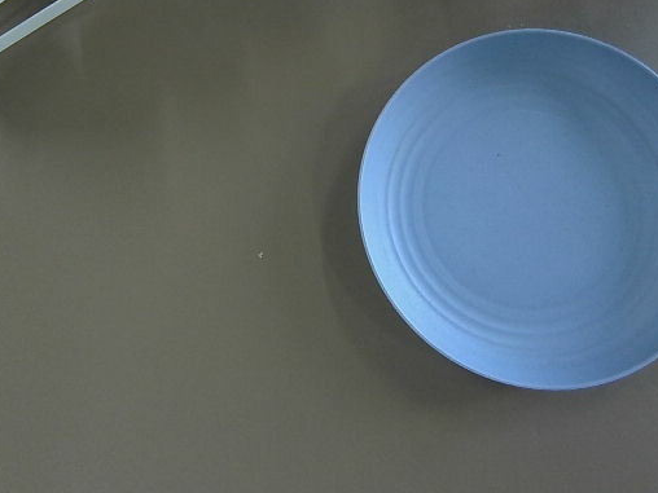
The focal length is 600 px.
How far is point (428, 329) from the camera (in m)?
0.38
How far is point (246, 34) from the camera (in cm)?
42.7
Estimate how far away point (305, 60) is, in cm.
42.2
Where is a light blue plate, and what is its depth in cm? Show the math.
Position in the image: (527, 179)
Opposite edges: (527, 30), (527, 386)
Size in pixels = 386 − 30 = 356 px
Real size ≈ 22.5 cm
Distance from the camera = focal length × real size ÷ size in pixels = 600 × 22.5 ÷ 356 = 37.9 cm
